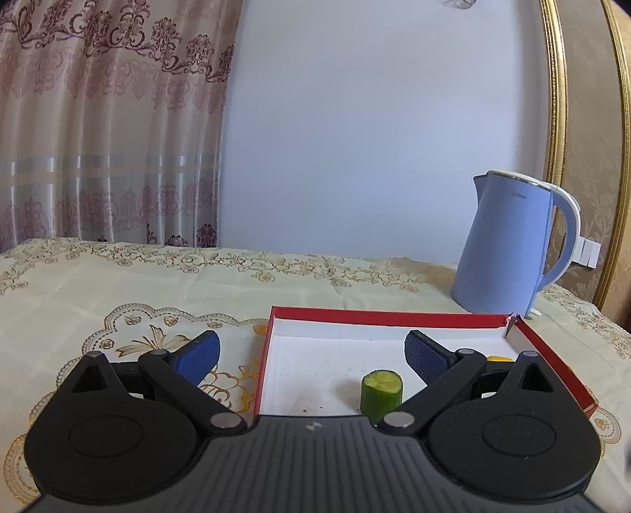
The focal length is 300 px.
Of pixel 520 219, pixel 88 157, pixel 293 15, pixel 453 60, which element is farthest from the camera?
pixel 293 15

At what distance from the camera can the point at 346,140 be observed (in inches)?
39.52

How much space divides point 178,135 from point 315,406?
1082mm

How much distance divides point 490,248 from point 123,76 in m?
1.012

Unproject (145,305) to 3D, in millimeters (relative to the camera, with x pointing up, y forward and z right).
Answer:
(-53, 319, -207)

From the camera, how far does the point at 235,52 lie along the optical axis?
100.3cm

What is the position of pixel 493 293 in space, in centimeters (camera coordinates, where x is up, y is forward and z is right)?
(-4.7, 39.3, 27.8)

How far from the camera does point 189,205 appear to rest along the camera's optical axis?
1.124 metres

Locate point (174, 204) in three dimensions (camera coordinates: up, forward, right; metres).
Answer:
(0.228, 1.044, -0.544)

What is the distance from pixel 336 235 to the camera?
3.693 ft

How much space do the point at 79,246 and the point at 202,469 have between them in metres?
0.613

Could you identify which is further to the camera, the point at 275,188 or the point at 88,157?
the point at 275,188

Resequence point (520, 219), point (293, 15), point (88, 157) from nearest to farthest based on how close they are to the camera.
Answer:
point (520, 219) < point (88, 157) < point (293, 15)

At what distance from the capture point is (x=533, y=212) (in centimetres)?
34.7

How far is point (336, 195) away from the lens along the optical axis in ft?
3.544

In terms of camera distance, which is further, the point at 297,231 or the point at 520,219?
the point at 297,231

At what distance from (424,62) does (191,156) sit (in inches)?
37.60

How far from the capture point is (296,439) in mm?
52

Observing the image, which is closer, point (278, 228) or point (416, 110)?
point (416, 110)

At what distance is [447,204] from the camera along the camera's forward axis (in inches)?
37.35

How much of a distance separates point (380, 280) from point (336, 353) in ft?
0.779

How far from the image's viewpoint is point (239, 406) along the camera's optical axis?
0.208 m

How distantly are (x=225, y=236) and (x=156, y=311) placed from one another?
0.990 meters
